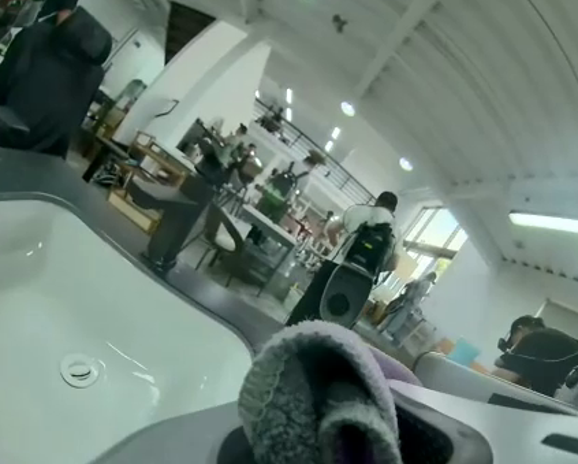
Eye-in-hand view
Point x=515, y=189 and point x=483, y=330: how much farther off is the second one? Give it in m. Answer in JSON.
Answer:
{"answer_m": 0.76}
Is point x=440, y=301 less than 1.4 metres away from where the picture was taken? Answer in JSON.
Answer:
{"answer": false}
Between point x=491, y=149 and point x=500, y=247, how much farther out is the latter? Give it in m. Answer in JSON.
Answer:
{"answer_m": 0.92}
How far is point x=500, y=247 located from point x=483, y=330? Give it in m. Answer in JSON.
Answer:
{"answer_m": 1.58}
please estimate depth for point x=487, y=334
Give it in m. Answer in JSON.
Answer:
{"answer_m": 2.13}
What depth does the camera see point x=386, y=117 at? Give it in m. Answer in JSON.
Answer:
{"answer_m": 2.48}
